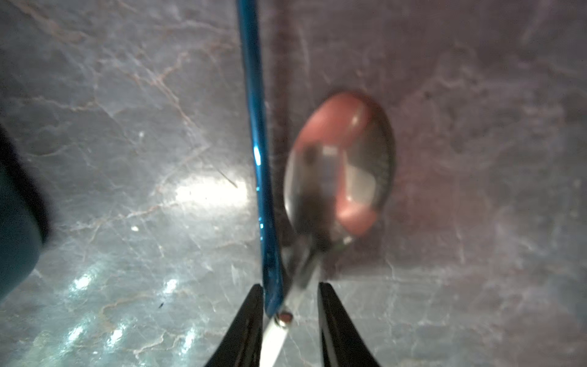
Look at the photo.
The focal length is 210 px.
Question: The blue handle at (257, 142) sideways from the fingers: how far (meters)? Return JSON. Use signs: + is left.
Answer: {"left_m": 0.012}

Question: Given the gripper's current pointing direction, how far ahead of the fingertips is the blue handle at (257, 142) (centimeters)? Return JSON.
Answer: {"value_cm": 0.9}

